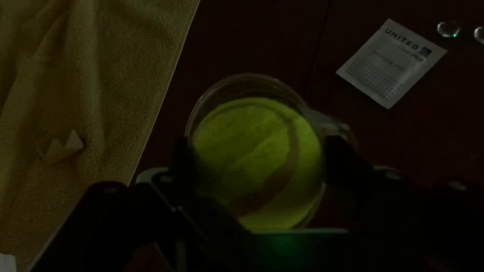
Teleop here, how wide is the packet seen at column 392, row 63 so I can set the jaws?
About 8.0 cm.
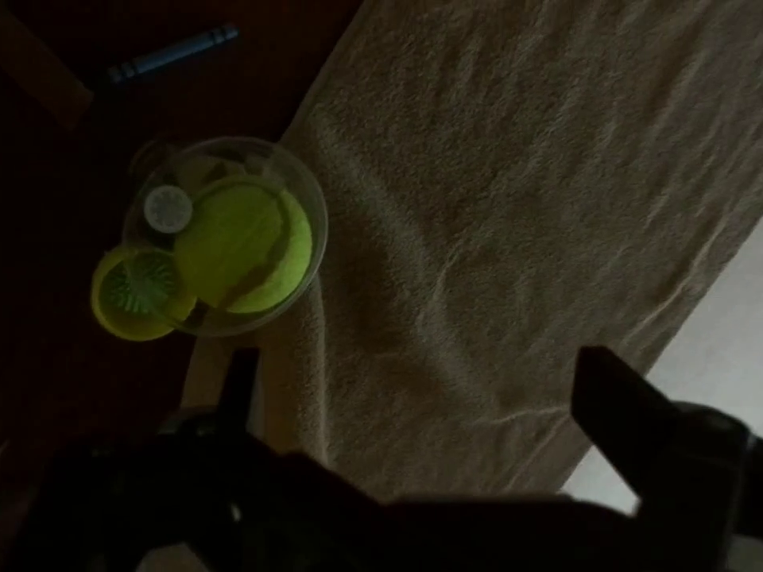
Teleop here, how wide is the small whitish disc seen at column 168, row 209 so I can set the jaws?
About 1.9 cm.
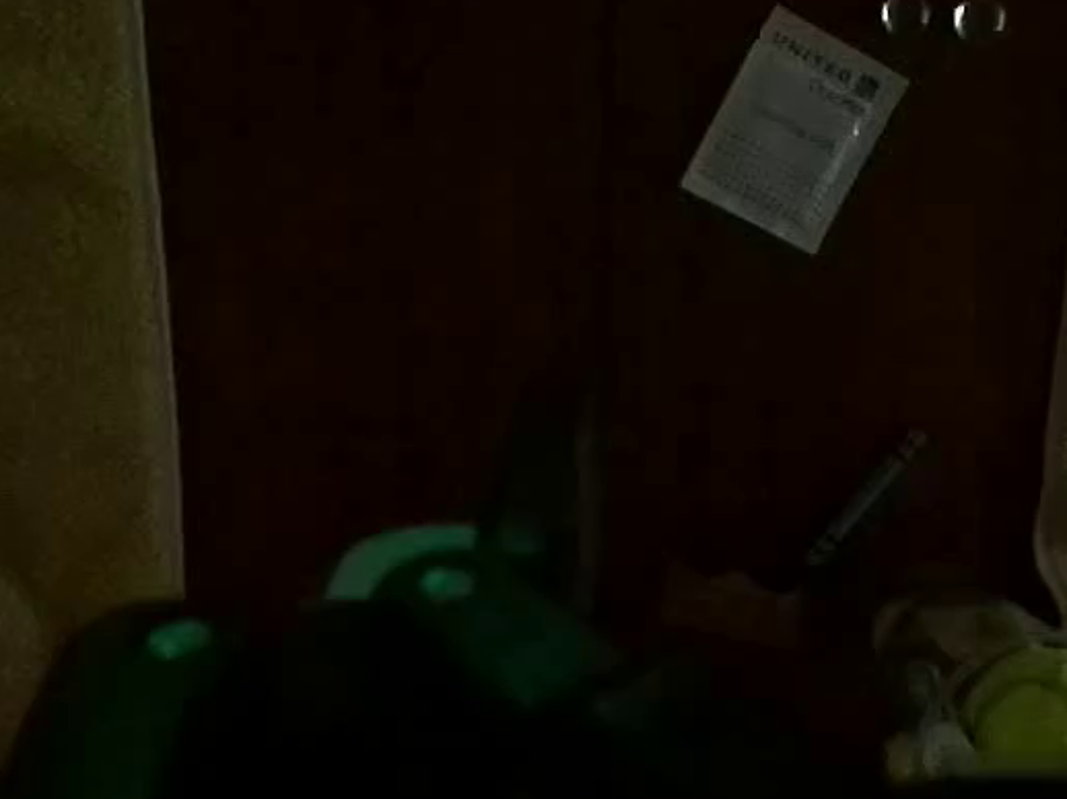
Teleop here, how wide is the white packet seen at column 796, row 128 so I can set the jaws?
About 6.3 cm.
